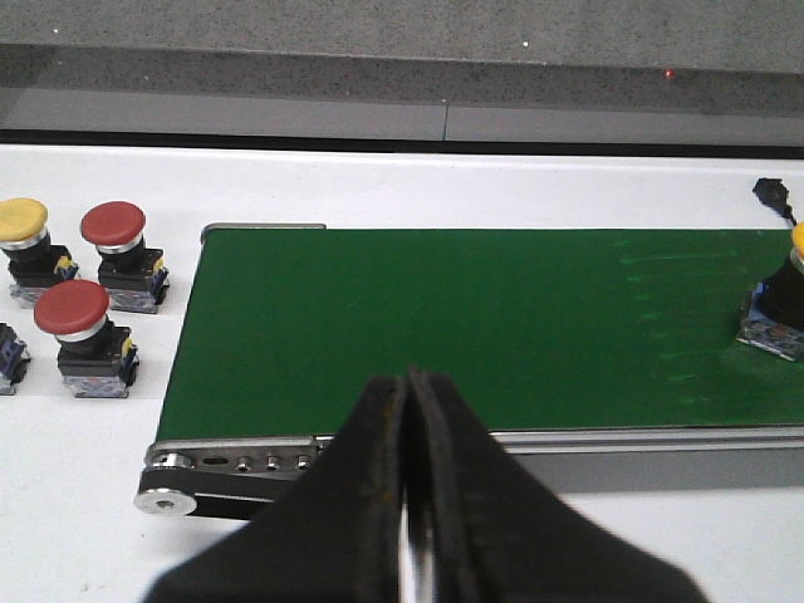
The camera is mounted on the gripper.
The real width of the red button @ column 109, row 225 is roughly four centimetres.
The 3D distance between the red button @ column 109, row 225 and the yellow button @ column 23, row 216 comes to five centimetres.
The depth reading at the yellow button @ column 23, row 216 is thirty-nine centimetres.
